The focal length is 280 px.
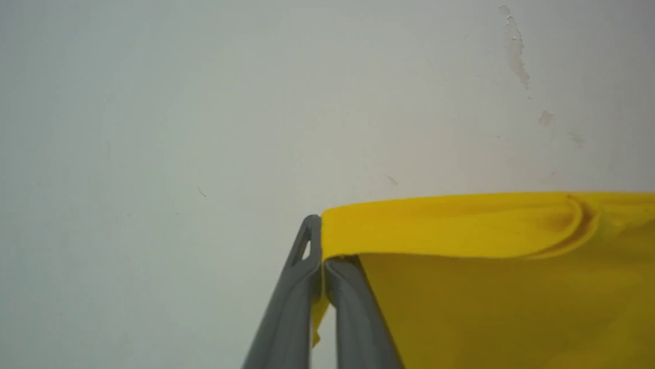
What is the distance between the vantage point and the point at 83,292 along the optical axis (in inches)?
12.37

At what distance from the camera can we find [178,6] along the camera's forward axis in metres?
0.28

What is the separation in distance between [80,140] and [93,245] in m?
0.13

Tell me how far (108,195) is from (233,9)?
24.2 centimetres

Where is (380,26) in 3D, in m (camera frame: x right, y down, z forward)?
(0.053, -0.159, 0.286)

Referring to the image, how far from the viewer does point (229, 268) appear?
32.3cm

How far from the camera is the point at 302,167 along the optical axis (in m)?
0.29

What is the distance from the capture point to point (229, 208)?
31.2cm

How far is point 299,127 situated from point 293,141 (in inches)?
0.62

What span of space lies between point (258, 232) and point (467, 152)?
0.25m

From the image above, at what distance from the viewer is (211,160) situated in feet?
0.95

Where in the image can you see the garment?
[508,280]

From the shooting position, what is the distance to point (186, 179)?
29.8 cm

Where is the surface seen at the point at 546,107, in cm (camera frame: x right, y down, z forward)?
(23.9, -8.5, 29.7)

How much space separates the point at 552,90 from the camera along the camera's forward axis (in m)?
0.30

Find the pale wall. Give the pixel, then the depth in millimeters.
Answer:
[196,98], 269 millimeters
